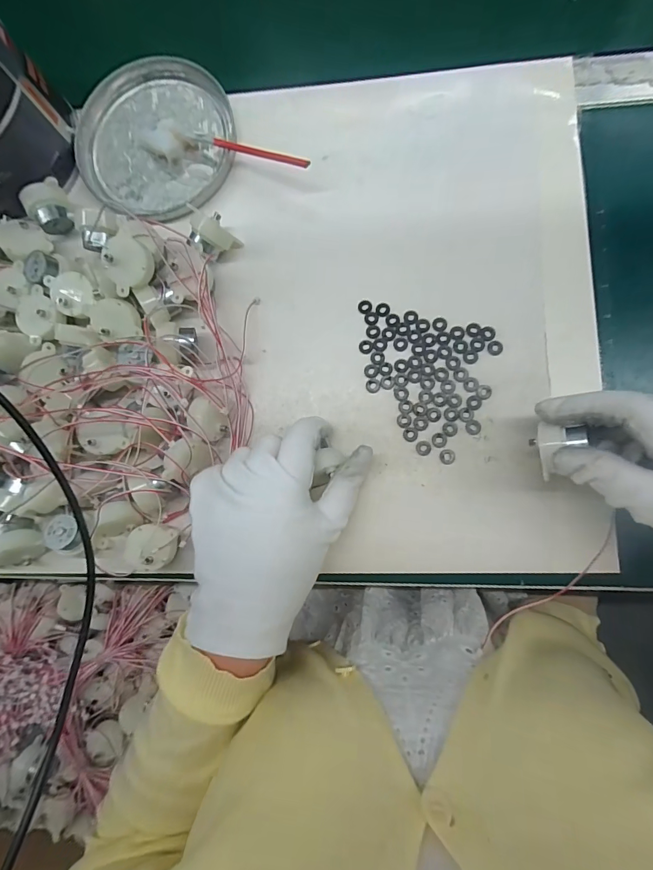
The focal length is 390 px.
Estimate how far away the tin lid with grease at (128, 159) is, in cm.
32.3
